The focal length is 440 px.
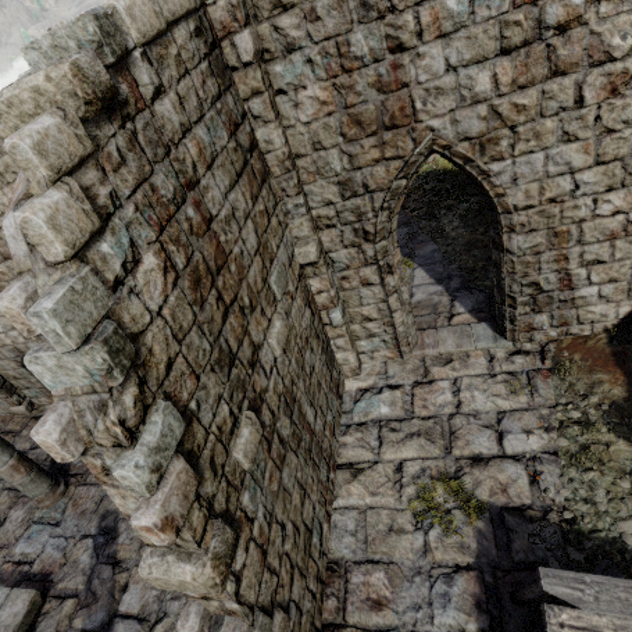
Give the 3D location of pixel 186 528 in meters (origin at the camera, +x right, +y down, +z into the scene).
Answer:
(-1.14, 1.87, 3.74)

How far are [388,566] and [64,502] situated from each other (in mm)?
7304

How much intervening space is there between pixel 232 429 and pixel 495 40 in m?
5.44

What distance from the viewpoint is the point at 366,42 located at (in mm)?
5715

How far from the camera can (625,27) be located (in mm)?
5265

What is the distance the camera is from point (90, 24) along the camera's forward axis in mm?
3609

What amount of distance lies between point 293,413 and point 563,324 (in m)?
5.15

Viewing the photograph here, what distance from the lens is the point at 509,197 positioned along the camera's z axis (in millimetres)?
6698

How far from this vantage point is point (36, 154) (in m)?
3.00

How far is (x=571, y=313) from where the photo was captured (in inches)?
311

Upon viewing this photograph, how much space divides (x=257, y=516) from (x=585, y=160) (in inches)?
245

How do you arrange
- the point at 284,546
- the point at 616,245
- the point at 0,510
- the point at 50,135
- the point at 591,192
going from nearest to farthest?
1. the point at 50,135
2. the point at 284,546
3. the point at 591,192
4. the point at 616,245
5. the point at 0,510

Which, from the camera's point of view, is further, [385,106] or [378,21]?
[385,106]

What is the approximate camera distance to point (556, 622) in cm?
439

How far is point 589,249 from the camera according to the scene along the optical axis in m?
7.09

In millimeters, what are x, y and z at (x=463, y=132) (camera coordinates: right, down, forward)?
(1954, -2424, 6194)

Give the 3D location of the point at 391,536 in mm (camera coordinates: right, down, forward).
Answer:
(1123, 3350, 6539)

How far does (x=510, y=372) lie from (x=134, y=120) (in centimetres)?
710

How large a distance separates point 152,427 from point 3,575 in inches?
316

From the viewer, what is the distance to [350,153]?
21.6 ft

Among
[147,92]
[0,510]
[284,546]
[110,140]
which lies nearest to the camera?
[110,140]
